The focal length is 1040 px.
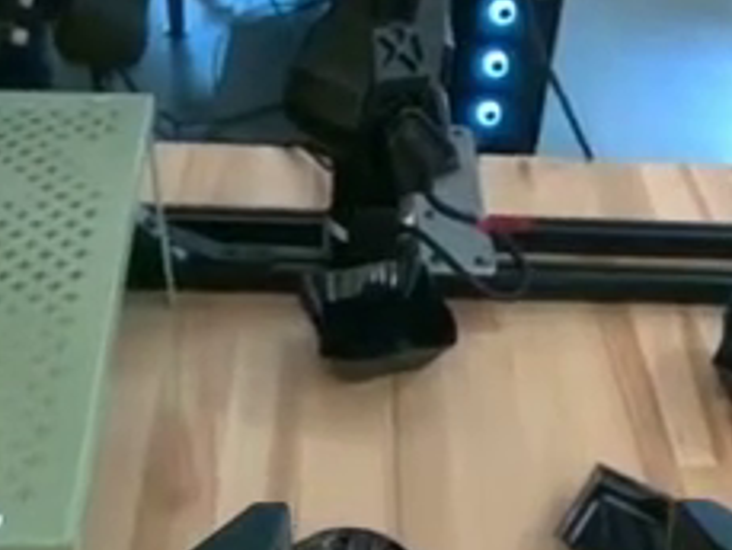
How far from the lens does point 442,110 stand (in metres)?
0.663

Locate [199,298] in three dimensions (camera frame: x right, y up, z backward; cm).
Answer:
(-11.0, -1.7, -70.0)

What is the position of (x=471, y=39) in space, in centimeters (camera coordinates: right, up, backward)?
(23.0, 49.9, -228.6)

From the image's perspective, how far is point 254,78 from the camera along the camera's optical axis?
2750mm

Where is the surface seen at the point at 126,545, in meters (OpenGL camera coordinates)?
(-0.125, -0.141, -0.535)

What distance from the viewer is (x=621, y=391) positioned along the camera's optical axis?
64.3 centimetres

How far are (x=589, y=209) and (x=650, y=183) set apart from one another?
72mm

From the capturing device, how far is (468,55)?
230.6 cm

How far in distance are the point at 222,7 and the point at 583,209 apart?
2.448m

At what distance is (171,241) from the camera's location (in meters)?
0.704

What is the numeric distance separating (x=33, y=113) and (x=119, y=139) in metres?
0.053

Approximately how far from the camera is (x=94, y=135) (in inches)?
22.13

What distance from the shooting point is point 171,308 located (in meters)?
0.693

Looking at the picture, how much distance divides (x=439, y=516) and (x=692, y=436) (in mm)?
170

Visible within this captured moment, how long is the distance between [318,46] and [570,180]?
28.1 centimetres

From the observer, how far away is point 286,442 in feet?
1.959

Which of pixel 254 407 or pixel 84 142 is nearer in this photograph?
pixel 84 142

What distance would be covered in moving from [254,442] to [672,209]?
1.294ft

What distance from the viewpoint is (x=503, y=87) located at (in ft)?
7.724
